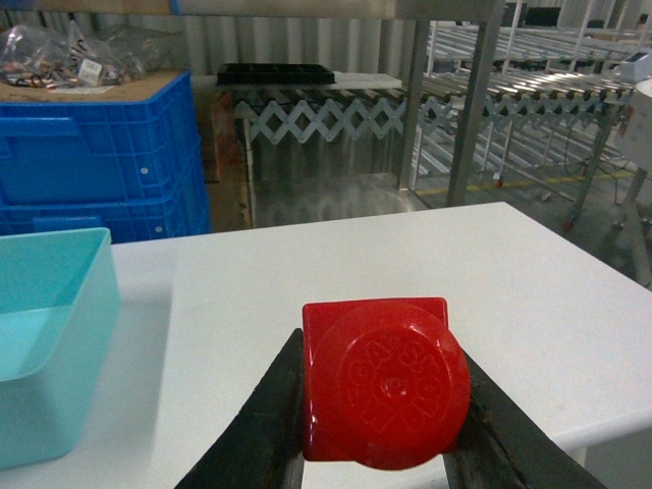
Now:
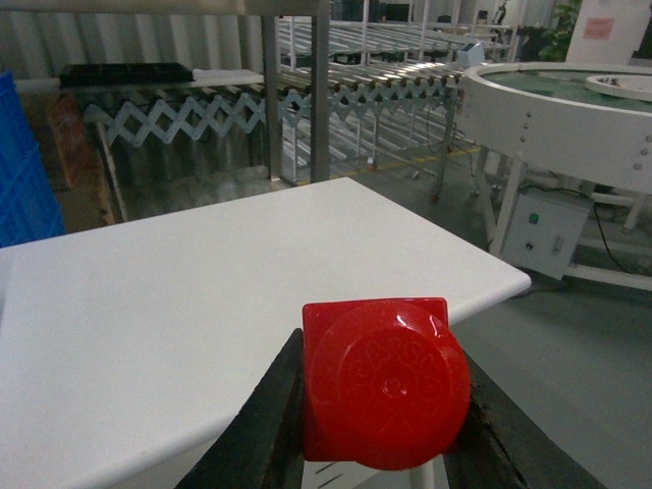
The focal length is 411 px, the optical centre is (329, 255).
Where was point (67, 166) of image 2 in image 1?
[219, 160]
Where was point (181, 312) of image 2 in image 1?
hidden
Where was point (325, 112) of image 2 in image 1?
[477, 125]
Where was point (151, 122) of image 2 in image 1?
[290, 121]
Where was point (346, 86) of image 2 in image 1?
[490, 96]
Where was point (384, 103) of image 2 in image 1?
[528, 117]
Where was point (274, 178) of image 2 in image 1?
[402, 188]
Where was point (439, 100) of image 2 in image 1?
[593, 117]
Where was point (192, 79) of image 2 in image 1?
[333, 82]
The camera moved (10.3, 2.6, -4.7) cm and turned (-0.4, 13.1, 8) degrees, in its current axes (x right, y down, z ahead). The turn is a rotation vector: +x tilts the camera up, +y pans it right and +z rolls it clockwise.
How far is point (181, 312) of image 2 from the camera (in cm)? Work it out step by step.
Match in image 1: hidden, so can't triangulate
Depth by eye ~ 51.9 cm
